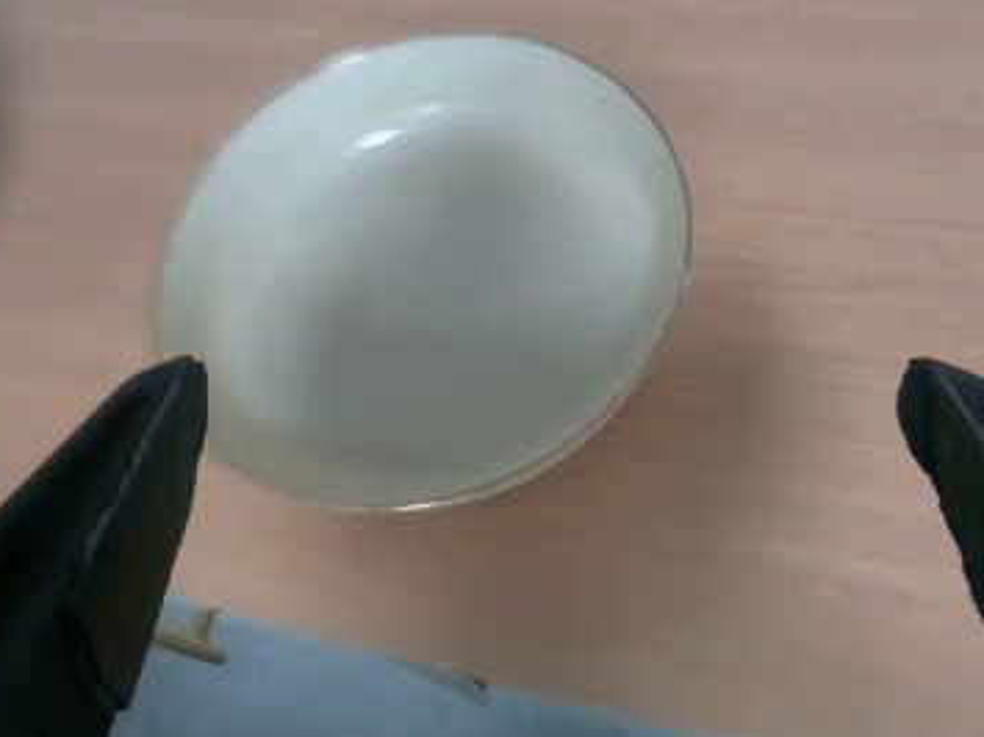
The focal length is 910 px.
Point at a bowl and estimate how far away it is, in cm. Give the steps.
Pixel: (431, 245)
Opposite edges: (164, 272), (688, 272)
Size in the image = 688 - 164 = 524 px
True size ≈ 13.4 cm
Distance from the camera = focal length · true size / size in the image = 910 · 13.4 / 524 = 23.3 cm
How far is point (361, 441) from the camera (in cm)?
20.9
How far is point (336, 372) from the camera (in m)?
0.218
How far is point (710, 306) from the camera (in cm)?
21.1
